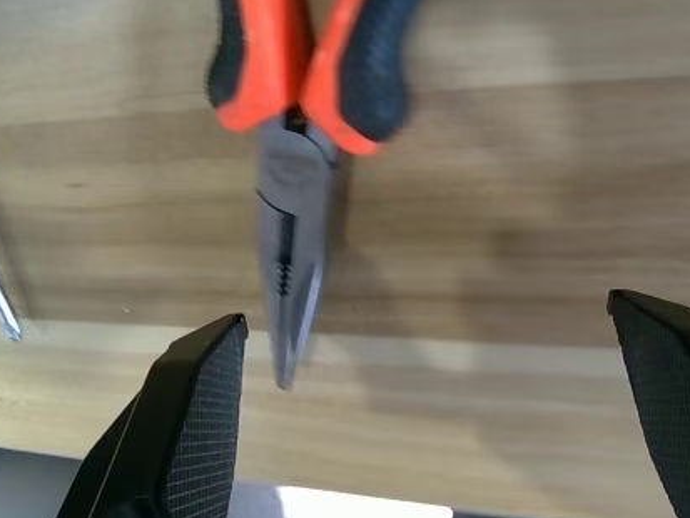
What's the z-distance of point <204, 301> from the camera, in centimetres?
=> Around 19.6 cm
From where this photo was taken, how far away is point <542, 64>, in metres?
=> Around 0.141 m
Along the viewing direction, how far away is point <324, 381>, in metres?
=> Around 0.198 m
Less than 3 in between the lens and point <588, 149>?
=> No
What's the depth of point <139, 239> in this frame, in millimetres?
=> Around 194 mm
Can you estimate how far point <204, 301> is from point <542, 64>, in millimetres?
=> Around 114 mm
